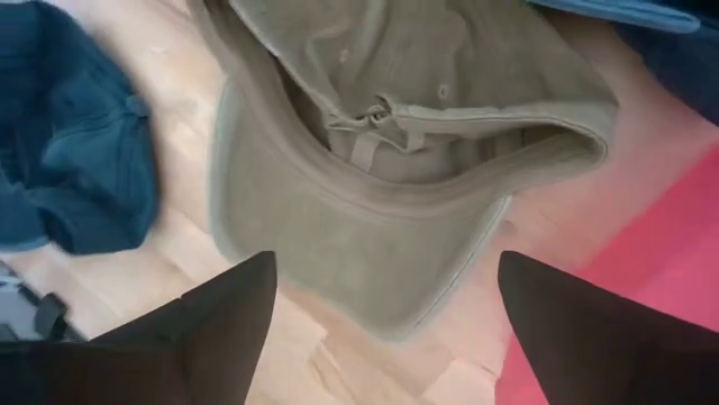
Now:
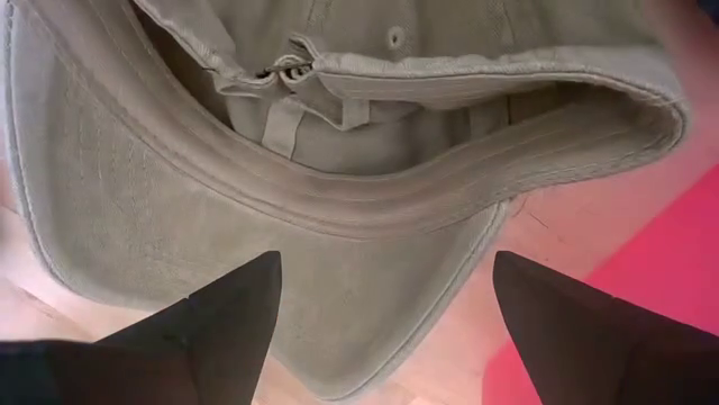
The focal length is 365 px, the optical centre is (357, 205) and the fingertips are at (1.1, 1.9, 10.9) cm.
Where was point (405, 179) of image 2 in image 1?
[448, 184]
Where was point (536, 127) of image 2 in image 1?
[534, 149]
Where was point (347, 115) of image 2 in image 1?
[410, 142]
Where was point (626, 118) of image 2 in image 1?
[583, 144]
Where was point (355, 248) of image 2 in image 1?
[412, 233]
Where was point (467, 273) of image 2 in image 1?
[483, 245]
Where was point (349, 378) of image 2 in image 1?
[404, 324]
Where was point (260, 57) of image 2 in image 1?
[354, 105]
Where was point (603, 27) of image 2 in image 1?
[577, 87]
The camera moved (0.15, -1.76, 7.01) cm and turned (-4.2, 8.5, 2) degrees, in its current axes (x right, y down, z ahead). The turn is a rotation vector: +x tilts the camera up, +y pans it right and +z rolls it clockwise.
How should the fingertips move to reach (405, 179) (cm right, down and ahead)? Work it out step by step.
In image 1: (448, 184)
Lens distortion: small
With the camera's turn undone = (448, 184) rotated by (4.2, -8.5, -2) degrees = (391, 156)
Parallax in y = 156 - 179 = -23 px
Pixels from centre = 156 - 205 = -49 px
Depth = (focal length × move down - pixels from centre × move ahead) / parallax = (365 × (-1.76) - (-49) × 7.01) / (-23) = (-642.4 - (-343.49)) / (-23) = -298.91 / (-23) = 13.0 cm
Right of the camera = (x - centre x) × depth / focal length = (405 - 357) × 13.0 / 365 = 1.7 cm
Down from the camera = (y - centre y) × depth / focal length = (179 - 205) × 13.0 / 365 = -0.9 cm
From the fingertips = (right, down, depth) - fingertips = (1.7, -0.9, 13.0) - (1.1, 1.9, 10.9) = (0.6, -2.8, 2.1) cm
If I closed now, would that point be between the fingertips? no
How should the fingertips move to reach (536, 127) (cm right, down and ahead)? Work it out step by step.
In image 1: (534, 149)
Lens distortion: small
With the camera's turn undone = (534, 149) rotated by (4.2, -8.5, -2) degrees = (471, 120)
Parallax in x = 471 - 536 = -65 px
Pixels from centre = 471 - 357 = 114 px
Depth = (focal length × move right - pixels from centre × move ahead) / parallax = (365 × 0.15 - 114 × 7.01) / (-65) = (54.75 - 799.14) / (-65) = -744.39 / (-65) = 11.5 cm
Right of the camera = (x - centre x) × depth / focal length = (536 - 357) × 11.5 / 365 = 5.6 cm
Down from the camera = (y - centre y) × depth / focal length = (127 - 205) × 11.5 / 365 = -2.5 cm
From the fingertips = (right, down, depth) - fingertips = (5.6, -2.5, 11.5) - (1.1, 1.9, 10.9) = (4.5, -4.4, 0.6) cm
If I closed now, would that point be between the fingertips? no
